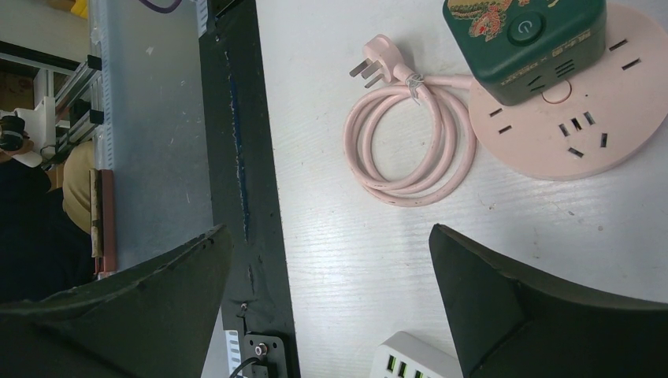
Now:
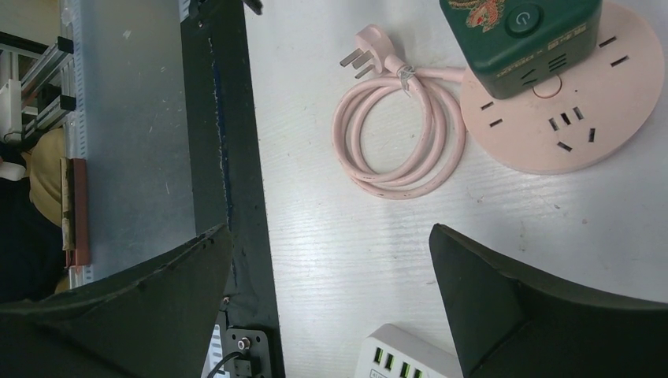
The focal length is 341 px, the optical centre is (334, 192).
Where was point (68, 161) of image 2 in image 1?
[96, 172]
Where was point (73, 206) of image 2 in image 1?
[101, 215]
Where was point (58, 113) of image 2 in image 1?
[88, 127]
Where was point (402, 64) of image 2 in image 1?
[411, 72]
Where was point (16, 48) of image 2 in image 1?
[51, 66]
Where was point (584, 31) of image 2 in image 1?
[589, 36]
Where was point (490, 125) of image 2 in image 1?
[499, 132]
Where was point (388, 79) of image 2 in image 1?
[397, 87]
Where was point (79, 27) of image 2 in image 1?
[107, 45]
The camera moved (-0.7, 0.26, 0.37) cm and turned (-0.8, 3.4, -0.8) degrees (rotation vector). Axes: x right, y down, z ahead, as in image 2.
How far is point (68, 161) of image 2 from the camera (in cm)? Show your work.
Same point in image 1: (96, 172)
Lens distortion: small
Corrected for the turn = (96, 172) rotated by (0.8, -3.4, 0.8) degrees = (65, 163)
Shift in x = 65 - 68 = -3 px, too small to triangulate
Estimated depth ≈ 61.5 cm
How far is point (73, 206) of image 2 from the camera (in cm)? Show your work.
Same point in image 1: (101, 215)
Lens distortion: small
Corrected for the turn = (101, 215) rotated by (0.8, -3.4, 0.8) degrees = (70, 208)
Shift in x = 70 - 73 = -3 px, too small to triangulate
Estimated depth ≈ 61.0 cm
